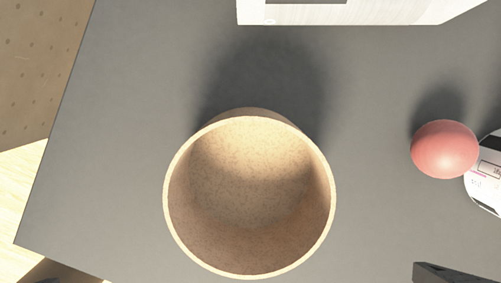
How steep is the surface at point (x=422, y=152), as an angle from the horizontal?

approx. 66 deg

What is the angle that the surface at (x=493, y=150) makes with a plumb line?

approx. 0 deg

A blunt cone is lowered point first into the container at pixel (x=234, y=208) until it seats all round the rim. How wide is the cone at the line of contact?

approx. 9.2 centimetres

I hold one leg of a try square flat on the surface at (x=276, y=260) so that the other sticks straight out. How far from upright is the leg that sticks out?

approx. 90 deg

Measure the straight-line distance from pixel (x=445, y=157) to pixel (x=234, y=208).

approx. 14.5 centimetres

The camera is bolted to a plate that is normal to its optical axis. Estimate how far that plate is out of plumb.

approx. 79 deg

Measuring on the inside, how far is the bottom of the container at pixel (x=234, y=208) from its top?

approx. 5.8 centimetres

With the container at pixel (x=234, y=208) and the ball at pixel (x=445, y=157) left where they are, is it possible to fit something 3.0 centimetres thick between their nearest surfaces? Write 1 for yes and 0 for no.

1

